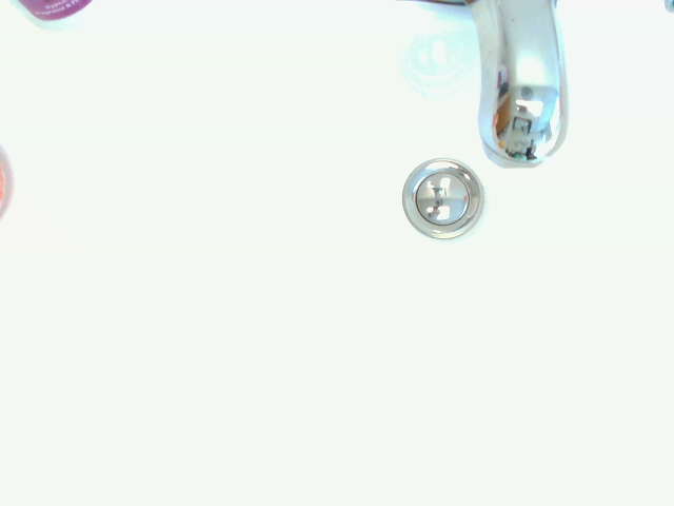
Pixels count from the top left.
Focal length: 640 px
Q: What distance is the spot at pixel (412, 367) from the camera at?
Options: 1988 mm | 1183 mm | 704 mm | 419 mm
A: 419 mm
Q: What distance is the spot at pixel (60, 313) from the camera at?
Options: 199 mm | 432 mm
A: 432 mm
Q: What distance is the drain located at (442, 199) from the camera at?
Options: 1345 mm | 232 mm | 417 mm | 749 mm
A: 417 mm
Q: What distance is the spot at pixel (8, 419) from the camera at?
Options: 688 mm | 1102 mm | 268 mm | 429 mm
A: 429 mm
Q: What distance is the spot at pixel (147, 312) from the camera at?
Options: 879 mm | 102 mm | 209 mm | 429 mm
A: 429 mm
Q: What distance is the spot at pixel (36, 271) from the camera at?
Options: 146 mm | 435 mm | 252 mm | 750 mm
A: 435 mm
